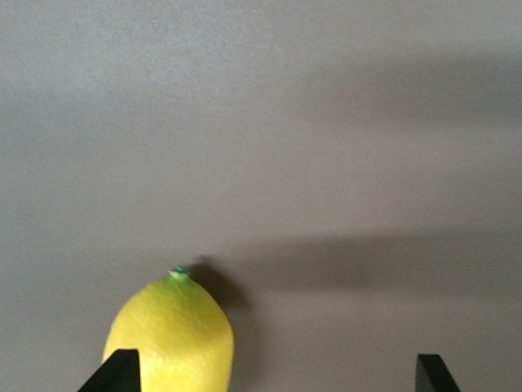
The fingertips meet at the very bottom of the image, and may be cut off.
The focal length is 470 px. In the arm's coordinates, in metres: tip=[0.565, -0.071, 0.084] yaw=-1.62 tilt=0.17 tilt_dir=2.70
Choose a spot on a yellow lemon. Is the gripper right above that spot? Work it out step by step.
Yellow lemon: pixel (172, 362)
Spot straight below the gripper: (299, 274)
Error right in the picture ~ -0.053 m
Error up in the picture ~ -0.020 m
Picture right, in the arm's axes = (cos(yaw), sin(yaw)) = (cos(-1.62), sin(-1.62)) = (-0.049, -0.999)
Picture up, in the arm's axes = (-sin(yaw), cos(yaw)) = (0.999, -0.049)
Move = error right * picture right + error up * picture up = -0.053 * (-0.049, -0.999) + (-0.020) * (0.999, -0.049) = (-0.017, 0.054) m
Goal = tip + move = (0.565, -0.071) + (-0.017, 0.054) = (0.548, -0.017) m
Length of the move = sqrt((-0.017)**2 + 0.054**2) = 0.057 m
Lined up (within 0.02 m)? 0.057 >= 0.02, so no
